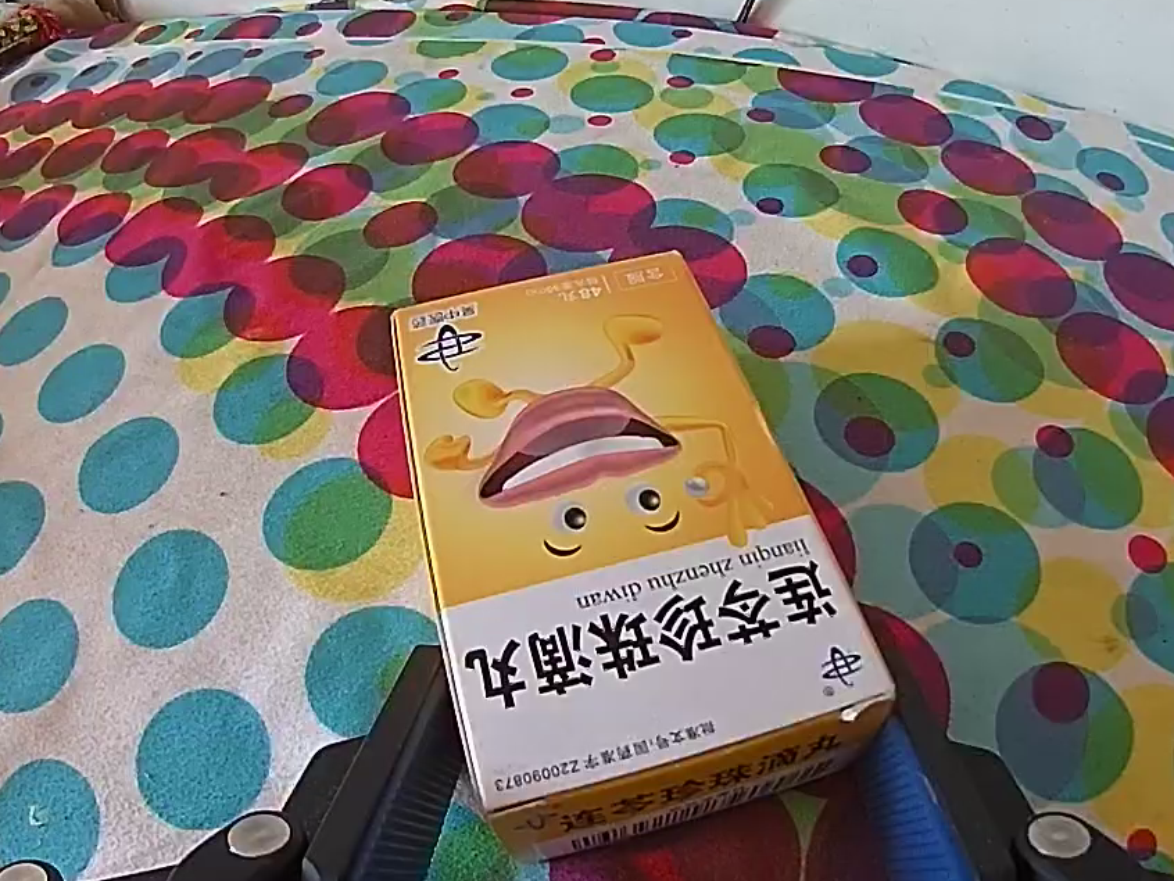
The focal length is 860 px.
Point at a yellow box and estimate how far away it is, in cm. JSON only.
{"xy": [627, 540], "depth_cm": 10.8}
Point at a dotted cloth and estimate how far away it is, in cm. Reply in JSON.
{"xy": [38, 486], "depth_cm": 14.7}
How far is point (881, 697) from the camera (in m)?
0.096
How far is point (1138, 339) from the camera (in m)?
0.178
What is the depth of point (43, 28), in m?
0.293
